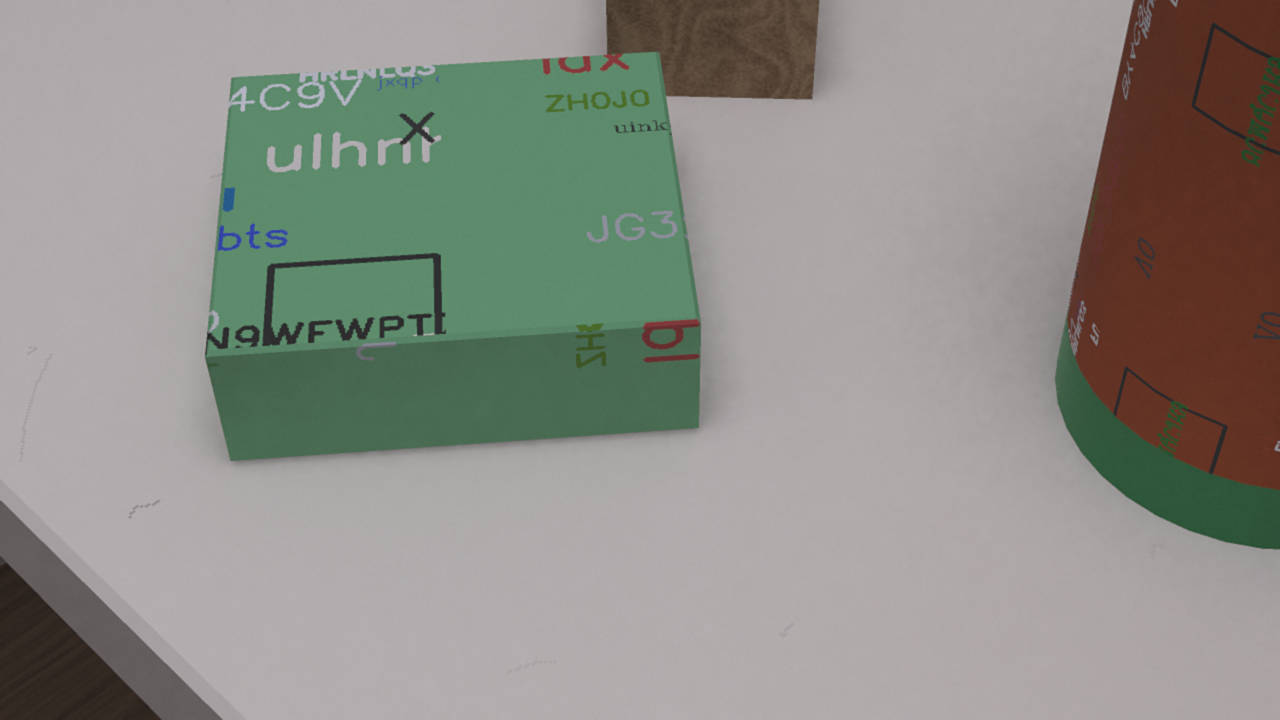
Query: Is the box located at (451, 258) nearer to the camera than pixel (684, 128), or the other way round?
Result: box located at (451, 258)
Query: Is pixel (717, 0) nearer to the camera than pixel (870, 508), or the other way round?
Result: pixel (870, 508)
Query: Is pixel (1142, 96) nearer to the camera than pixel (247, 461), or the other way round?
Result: pixel (1142, 96)
